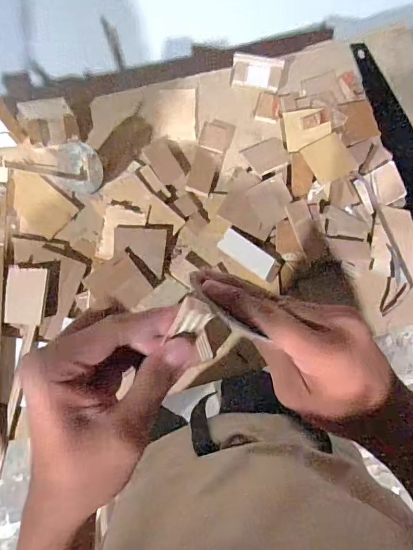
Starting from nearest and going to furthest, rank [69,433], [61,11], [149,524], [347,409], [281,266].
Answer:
[69,433] → [347,409] → [149,524] → [281,266] → [61,11]

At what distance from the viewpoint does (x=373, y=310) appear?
0.702 m

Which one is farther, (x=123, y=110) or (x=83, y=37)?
(x=83, y=37)

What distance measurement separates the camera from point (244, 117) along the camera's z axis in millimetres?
729

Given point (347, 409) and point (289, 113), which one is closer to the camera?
point (347, 409)

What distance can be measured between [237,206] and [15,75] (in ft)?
2.665

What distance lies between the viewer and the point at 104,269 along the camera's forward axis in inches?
26.04

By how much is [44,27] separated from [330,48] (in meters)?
0.739

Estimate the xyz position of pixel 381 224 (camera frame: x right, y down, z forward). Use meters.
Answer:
(0.298, -0.086, 0.703)

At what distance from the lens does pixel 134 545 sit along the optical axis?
30.1 cm

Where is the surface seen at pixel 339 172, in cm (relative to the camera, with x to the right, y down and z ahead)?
(22.7, -17.7, 70.9)

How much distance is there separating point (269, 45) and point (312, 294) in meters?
0.851

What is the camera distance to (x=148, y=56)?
3.835 feet

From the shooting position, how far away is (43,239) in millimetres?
678

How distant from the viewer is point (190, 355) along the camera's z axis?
235 mm

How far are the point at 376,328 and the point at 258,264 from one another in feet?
0.767

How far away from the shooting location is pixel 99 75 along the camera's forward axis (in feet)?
3.753

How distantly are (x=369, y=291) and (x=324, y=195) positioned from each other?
0.599 feet

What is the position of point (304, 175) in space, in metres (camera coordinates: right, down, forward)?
(0.166, -0.169, 0.703)

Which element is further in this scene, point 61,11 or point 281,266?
point 61,11

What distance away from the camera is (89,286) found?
25.89 inches

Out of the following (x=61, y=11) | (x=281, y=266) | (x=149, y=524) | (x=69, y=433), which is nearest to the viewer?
(x=69, y=433)

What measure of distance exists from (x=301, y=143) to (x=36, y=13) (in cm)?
79.8
